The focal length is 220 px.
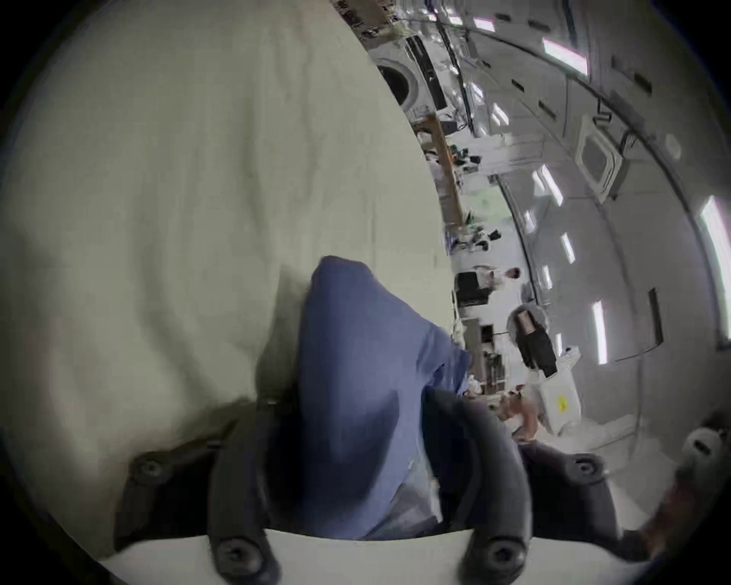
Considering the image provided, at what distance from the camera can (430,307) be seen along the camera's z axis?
0.44 metres

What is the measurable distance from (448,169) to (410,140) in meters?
1.25

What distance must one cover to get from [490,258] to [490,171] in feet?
10.13

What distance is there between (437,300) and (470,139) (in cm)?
758.2

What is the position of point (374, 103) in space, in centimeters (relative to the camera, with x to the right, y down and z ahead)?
(1.6, -34.2, 29.4)

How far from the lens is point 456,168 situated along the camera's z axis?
3.83 metres

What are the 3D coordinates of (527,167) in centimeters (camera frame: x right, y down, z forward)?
(542.5, -420.6, 514.1)

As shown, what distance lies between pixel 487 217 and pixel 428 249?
209.10 inches

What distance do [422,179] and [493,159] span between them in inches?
280.59

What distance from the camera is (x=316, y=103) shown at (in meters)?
0.13

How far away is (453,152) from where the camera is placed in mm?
4204

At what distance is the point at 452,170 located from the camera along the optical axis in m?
1.61

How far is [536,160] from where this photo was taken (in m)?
4.79

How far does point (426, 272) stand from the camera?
44.6 centimetres

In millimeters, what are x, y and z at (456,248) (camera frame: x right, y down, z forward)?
(1950, -948, 4339)

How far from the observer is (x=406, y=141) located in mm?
529

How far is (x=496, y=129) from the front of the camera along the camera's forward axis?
16.958 ft
